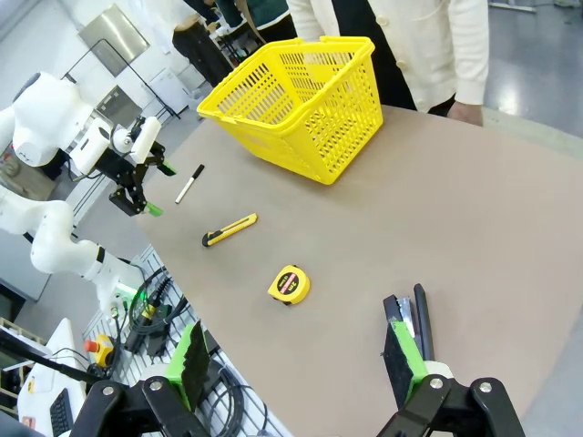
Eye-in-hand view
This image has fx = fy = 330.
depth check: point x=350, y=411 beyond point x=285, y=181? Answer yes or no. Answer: No
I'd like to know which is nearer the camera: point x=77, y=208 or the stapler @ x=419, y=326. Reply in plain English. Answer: The stapler @ x=419, y=326, it seems.
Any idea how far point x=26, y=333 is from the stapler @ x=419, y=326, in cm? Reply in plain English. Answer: Straight line: 414.8 centimetres.
